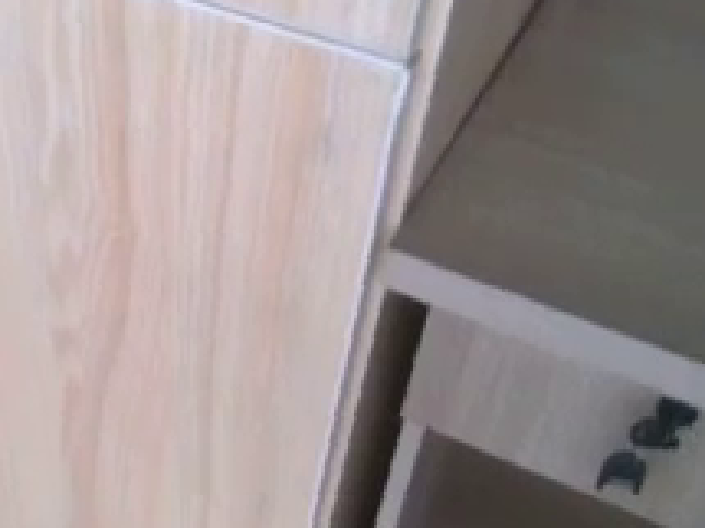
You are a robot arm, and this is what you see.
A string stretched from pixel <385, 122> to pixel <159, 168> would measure 14.0 cm.
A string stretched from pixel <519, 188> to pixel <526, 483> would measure 56.4 cm.
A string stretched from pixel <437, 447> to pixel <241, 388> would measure 14.8 cm.
